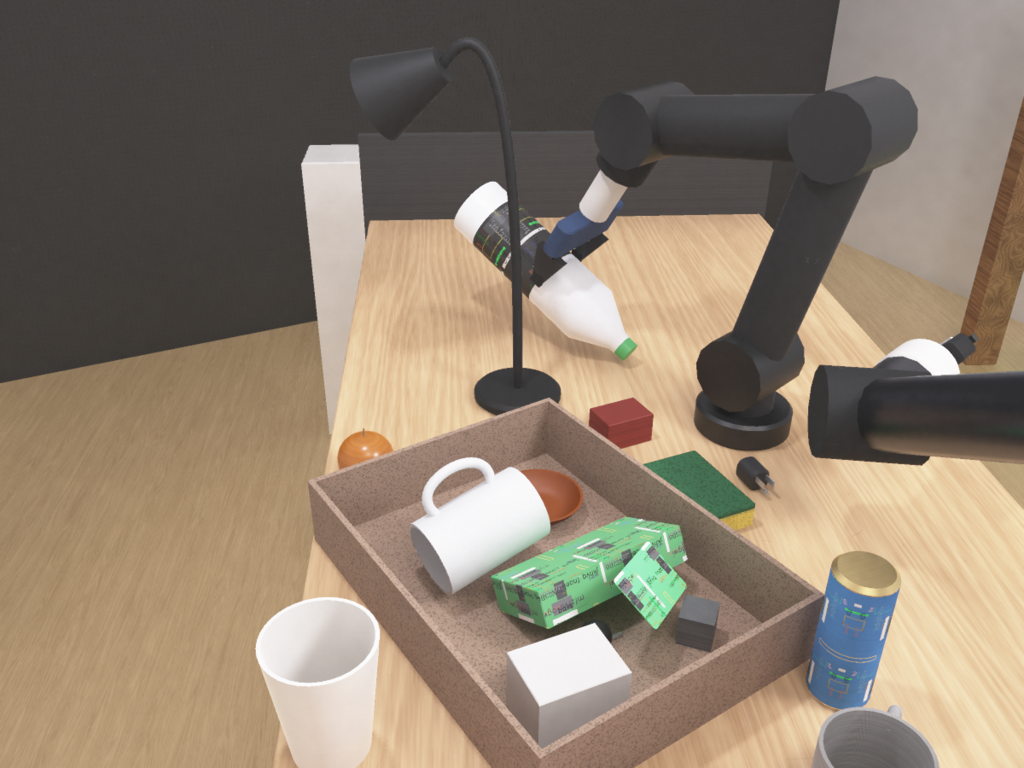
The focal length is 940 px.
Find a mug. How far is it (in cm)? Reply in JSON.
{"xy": [871, 741], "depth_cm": 69.2}
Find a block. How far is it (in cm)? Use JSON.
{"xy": [697, 623], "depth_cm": 83.2}
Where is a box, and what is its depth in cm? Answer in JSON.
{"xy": [623, 422], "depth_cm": 111.5}
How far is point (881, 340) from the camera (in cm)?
350.0
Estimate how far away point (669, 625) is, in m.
0.871
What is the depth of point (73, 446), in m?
2.843
